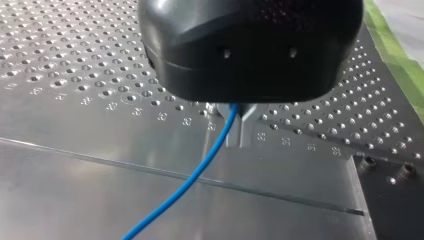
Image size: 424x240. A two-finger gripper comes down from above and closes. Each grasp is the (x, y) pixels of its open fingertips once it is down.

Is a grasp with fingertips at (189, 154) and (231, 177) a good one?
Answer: Yes

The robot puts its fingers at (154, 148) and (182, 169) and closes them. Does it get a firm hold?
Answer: No

